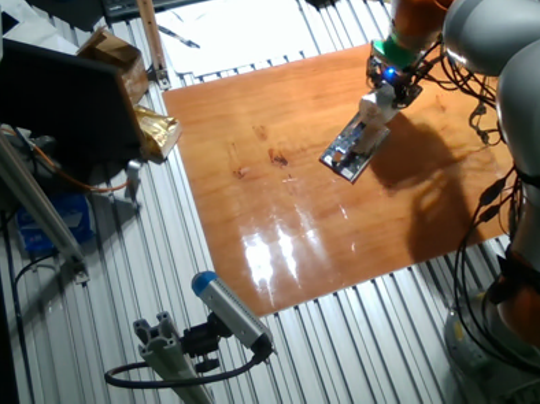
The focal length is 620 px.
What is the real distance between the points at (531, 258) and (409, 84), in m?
0.544
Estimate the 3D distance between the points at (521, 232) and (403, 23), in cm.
44.5
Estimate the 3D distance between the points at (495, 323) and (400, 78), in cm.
55.9
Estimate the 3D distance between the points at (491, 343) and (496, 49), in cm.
56.3
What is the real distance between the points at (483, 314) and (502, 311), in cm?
20.8
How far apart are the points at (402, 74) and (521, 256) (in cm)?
51.3
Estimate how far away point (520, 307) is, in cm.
95.3
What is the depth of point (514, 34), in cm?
90.3
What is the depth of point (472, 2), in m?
0.952
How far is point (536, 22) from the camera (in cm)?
89.0
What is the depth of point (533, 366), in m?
1.162
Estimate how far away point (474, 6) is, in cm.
94.3
